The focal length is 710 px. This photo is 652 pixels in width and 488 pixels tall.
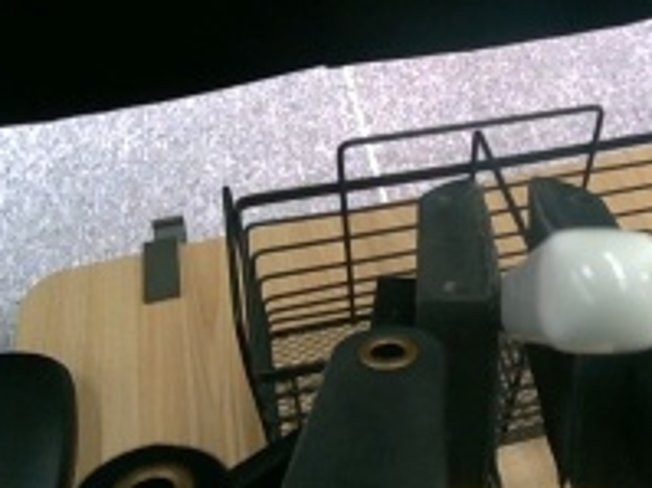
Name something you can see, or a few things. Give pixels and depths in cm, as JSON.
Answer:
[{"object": "basket", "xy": [371, 214], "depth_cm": 45.3}]

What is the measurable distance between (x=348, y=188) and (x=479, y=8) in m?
1.061

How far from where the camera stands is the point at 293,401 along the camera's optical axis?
1.192 feet

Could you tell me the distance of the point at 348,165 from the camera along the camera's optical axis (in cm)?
137.6

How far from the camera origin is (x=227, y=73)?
1.241m

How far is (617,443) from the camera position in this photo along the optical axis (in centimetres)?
7.7

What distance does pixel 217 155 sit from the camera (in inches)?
56.53

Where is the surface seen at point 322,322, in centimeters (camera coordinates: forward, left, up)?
(38.7, 0.0, -4.1)

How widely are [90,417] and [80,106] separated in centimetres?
95.9

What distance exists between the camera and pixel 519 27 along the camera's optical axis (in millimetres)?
1282

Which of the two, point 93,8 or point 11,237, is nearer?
point 93,8

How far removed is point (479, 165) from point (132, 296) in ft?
0.750

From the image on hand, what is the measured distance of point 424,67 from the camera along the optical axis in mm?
1561

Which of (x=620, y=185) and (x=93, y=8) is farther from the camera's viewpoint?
(x=93, y=8)

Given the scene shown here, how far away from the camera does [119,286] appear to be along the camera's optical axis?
1.423ft

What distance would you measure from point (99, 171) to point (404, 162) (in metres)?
0.579

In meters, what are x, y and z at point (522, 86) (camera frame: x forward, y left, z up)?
(1.490, -0.428, 0.343)

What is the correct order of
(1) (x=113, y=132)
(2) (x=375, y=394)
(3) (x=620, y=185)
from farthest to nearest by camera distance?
(1) (x=113, y=132), (3) (x=620, y=185), (2) (x=375, y=394)
